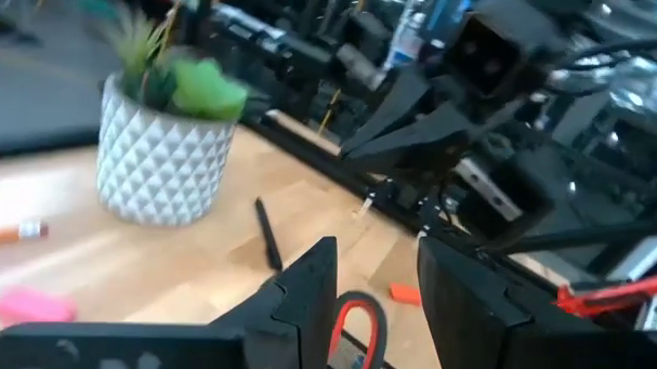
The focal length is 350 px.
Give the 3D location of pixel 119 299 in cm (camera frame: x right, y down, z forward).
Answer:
(-17.5, 9.6, 29.4)

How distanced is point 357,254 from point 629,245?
1.233ft

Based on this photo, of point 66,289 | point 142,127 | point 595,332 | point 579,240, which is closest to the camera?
point 595,332

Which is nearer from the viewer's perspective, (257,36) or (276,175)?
(276,175)

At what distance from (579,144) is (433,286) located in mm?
3618

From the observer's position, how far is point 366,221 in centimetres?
56.6

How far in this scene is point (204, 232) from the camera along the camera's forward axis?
1.322 ft

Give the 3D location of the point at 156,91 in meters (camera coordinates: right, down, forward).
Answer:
(-0.158, -0.085, 0.324)

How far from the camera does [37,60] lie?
7.838ft

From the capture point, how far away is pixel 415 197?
60.4 centimetres

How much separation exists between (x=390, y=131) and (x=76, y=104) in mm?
2459

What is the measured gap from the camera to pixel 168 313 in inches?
11.77

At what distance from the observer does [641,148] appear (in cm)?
278.3

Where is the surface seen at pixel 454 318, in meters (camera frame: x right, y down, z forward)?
(0.027, 0.029, 0.075)

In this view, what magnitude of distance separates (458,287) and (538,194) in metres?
0.164

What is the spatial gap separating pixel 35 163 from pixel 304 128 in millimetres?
520

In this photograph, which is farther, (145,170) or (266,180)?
(266,180)

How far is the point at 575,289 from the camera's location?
421mm

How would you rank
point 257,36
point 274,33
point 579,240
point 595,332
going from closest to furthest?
1. point 595,332
2. point 579,240
3. point 257,36
4. point 274,33

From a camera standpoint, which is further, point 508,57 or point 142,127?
point 142,127

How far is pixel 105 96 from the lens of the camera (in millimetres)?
337

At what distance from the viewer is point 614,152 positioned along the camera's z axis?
2.865 metres
